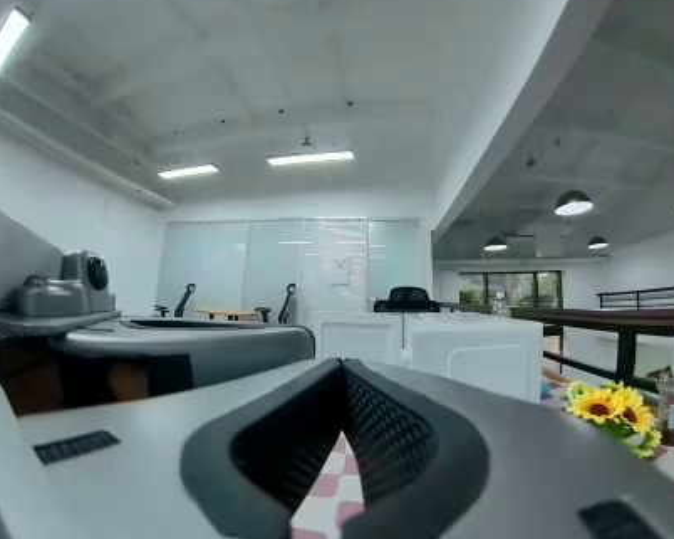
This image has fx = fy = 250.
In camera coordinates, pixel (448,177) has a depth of 9.4 ft.
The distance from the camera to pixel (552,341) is 15.8 ft.
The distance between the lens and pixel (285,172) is 14.6 ft.
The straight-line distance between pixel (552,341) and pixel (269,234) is 22.0 ft.
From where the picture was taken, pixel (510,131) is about 4.4 ft away.
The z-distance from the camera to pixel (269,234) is 14.6 ft.
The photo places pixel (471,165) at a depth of 6.5 ft.
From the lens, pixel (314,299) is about 13.8 ft away.
